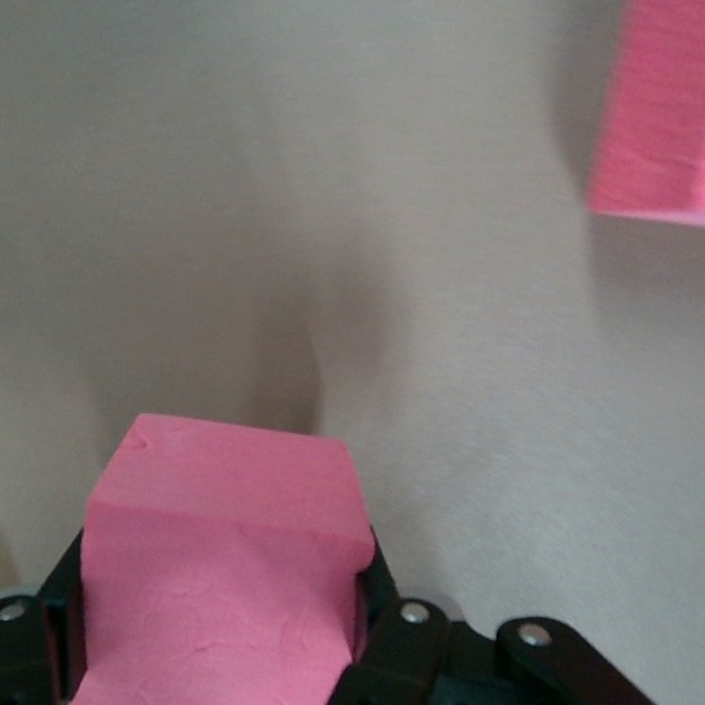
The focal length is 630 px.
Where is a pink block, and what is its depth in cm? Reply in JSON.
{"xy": [227, 541], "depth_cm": 12.3}
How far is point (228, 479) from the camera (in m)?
0.139
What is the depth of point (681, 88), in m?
0.137
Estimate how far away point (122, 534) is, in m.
0.123
